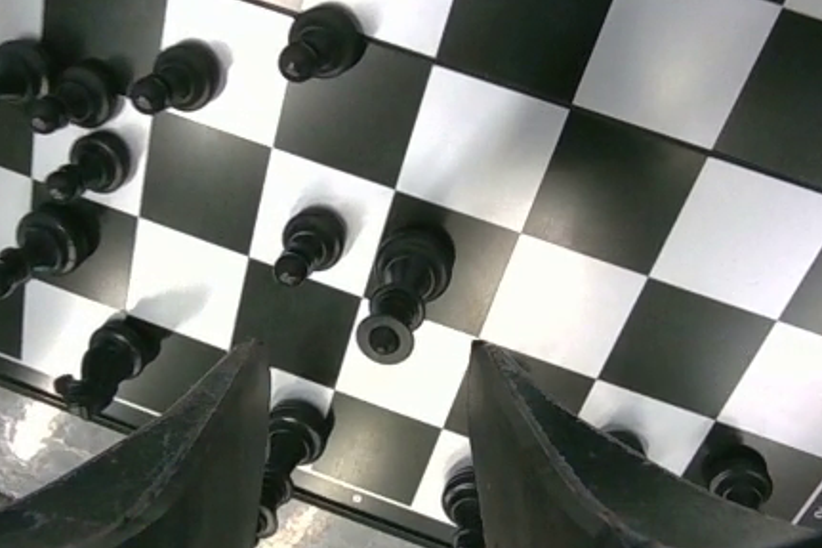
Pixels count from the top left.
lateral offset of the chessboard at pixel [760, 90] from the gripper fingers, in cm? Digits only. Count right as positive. +8.2
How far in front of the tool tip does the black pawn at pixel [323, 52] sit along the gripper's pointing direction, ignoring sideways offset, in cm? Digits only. 6.6
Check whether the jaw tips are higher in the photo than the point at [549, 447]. yes
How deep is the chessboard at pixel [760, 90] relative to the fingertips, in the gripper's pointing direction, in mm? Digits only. 54
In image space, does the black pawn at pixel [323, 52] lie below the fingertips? no
